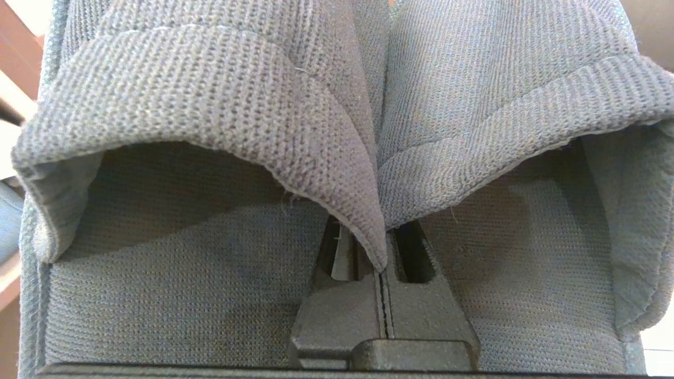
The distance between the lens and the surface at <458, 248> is 6 inches.
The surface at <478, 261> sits 6 inches from the camera.
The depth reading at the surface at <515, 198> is 6 inches.
